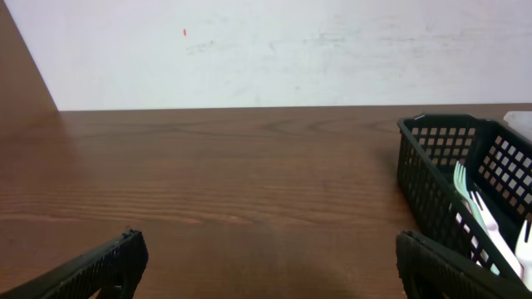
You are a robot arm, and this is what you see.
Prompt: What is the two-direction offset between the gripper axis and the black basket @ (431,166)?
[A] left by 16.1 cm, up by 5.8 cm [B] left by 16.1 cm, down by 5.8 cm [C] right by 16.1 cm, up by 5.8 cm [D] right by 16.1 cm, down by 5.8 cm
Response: [D] right by 16.1 cm, down by 5.8 cm

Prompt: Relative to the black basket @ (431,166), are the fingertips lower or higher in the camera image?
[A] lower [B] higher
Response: [A] lower

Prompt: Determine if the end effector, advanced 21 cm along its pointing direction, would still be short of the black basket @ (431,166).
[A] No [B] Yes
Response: [A] No

